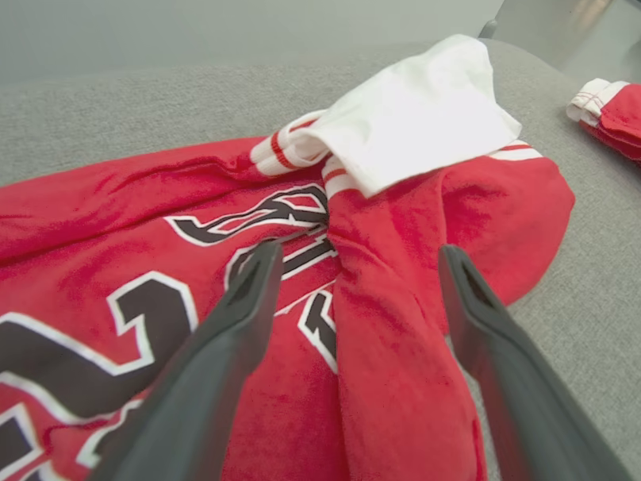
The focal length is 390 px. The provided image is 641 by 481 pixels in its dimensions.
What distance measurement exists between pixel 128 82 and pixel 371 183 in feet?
0.56

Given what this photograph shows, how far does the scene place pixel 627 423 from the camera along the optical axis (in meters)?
0.16

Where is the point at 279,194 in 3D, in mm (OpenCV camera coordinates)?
(-17, -20, 165)

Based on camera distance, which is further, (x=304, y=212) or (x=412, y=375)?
(x=304, y=212)

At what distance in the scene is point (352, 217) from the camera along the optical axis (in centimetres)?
15.0

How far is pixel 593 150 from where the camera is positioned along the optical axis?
30.1 centimetres

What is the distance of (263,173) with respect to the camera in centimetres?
16.6

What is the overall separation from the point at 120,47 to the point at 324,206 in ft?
1.52

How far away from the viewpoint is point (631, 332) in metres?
0.19

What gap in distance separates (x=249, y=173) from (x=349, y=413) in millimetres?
103

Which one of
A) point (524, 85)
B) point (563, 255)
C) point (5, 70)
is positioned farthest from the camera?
point (5, 70)

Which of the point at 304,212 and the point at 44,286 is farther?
the point at 304,212

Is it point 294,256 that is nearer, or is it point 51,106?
point 294,256

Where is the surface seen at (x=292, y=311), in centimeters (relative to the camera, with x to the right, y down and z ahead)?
(-1.0, 2.5, 13.8)

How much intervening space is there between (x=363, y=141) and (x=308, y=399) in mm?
93

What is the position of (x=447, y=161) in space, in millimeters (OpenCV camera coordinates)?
(55, -34, 161)

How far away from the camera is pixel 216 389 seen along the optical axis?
0.224 feet

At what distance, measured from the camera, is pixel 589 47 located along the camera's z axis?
2036mm

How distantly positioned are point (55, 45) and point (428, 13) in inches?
24.02

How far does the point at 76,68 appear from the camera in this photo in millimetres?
475

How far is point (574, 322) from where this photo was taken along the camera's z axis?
183 millimetres

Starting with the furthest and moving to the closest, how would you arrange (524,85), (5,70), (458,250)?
1. (5,70)
2. (524,85)
3. (458,250)

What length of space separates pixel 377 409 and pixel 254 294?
0.181ft
